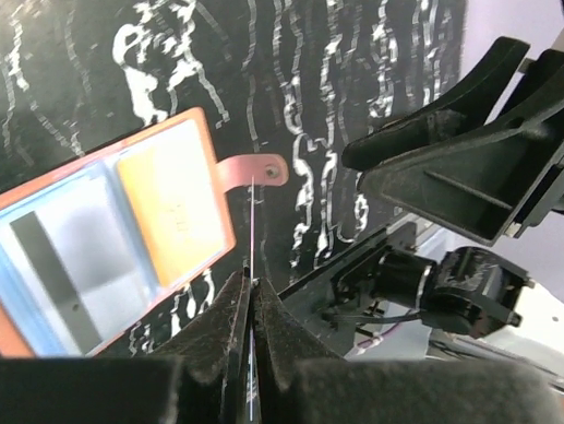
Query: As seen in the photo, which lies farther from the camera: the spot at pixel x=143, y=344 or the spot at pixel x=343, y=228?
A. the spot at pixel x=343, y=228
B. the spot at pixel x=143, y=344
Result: A
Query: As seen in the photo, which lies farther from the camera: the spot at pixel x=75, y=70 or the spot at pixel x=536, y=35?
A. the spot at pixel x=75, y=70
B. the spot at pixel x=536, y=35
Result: B
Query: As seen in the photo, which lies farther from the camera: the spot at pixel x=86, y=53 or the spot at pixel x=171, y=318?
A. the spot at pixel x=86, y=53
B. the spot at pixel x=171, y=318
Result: B
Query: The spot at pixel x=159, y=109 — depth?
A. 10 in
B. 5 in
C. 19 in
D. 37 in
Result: A
